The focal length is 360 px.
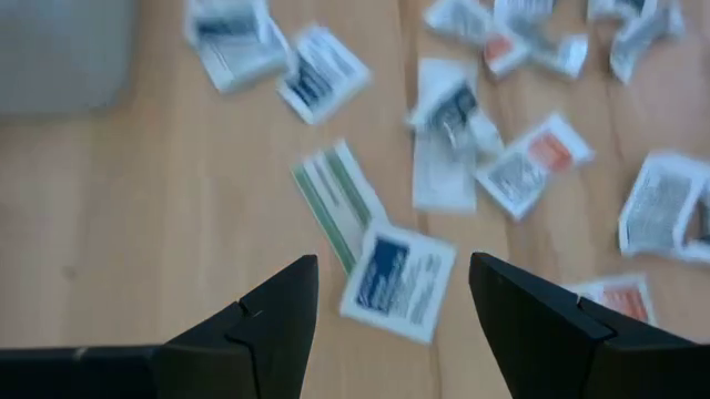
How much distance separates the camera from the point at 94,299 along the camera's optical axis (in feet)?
0.610

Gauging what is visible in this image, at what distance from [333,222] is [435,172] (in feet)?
0.203

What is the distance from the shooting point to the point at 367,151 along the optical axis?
0.664 ft

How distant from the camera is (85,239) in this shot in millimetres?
193

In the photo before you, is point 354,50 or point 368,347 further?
point 354,50

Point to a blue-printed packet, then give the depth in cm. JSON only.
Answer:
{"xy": [396, 276], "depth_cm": 18.5}

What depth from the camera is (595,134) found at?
0.203 m

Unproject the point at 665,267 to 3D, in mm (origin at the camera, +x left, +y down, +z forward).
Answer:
(-160, 34, 186)

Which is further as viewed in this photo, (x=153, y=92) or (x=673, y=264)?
(x=153, y=92)

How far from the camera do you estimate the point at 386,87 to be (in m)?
0.211

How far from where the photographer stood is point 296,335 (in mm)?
82

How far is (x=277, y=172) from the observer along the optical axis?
0.658 ft

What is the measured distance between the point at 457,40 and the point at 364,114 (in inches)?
2.94

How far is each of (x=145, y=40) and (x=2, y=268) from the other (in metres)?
0.151

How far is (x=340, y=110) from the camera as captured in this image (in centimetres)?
20.8

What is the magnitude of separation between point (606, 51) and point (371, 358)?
8.83 inches

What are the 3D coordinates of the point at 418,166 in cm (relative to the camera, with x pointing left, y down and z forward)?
(-3.3, -2.0, 19.8)
